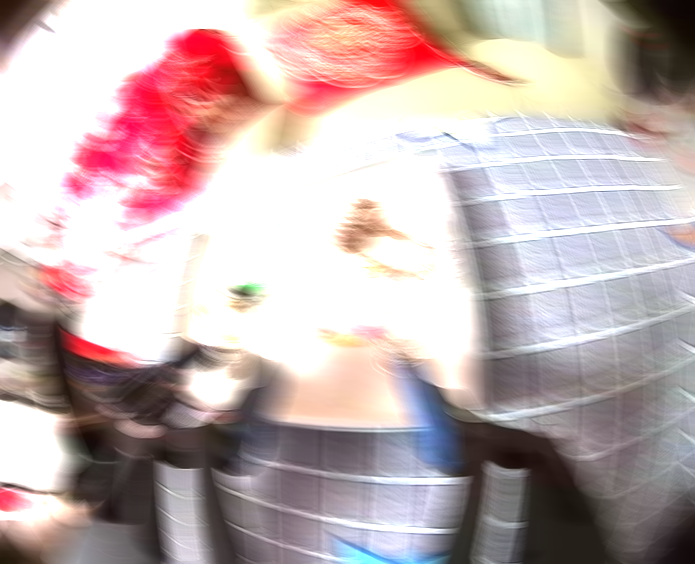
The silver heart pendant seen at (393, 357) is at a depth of 18 cm.
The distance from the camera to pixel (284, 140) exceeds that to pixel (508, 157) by 32 cm.
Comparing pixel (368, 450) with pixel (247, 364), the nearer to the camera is pixel (368, 450).
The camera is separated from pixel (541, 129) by 19 cm.
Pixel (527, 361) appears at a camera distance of 14 cm.
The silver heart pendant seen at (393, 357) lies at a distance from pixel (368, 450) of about 7 cm.
